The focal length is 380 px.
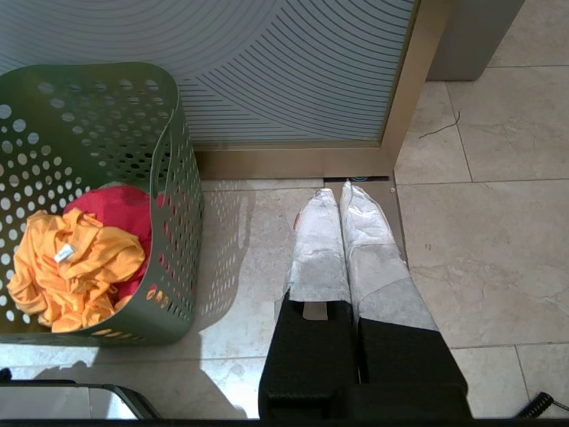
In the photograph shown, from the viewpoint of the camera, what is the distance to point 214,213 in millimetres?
800

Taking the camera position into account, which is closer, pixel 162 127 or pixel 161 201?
pixel 161 201

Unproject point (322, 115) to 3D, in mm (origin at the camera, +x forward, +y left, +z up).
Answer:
(653, -65, 168)

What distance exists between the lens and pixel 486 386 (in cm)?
61.6

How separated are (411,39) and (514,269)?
18.60 inches

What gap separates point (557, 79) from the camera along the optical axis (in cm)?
87.7

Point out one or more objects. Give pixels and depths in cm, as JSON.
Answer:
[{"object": "laundry basket", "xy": [177, 248], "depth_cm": 54.6}]

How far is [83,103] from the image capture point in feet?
2.044

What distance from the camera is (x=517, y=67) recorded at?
90.2cm

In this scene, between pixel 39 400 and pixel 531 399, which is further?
pixel 531 399

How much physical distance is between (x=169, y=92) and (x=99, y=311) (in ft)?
1.132

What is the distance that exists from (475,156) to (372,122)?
0.970ft

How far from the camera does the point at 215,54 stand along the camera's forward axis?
54.0cm

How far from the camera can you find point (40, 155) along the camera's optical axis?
2.106 ft

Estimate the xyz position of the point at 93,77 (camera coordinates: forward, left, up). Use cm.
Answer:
(58.2, 28.4, 20.3)

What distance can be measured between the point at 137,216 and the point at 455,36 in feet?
2.260

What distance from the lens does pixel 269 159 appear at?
2.496ft

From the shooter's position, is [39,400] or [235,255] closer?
[39,400]
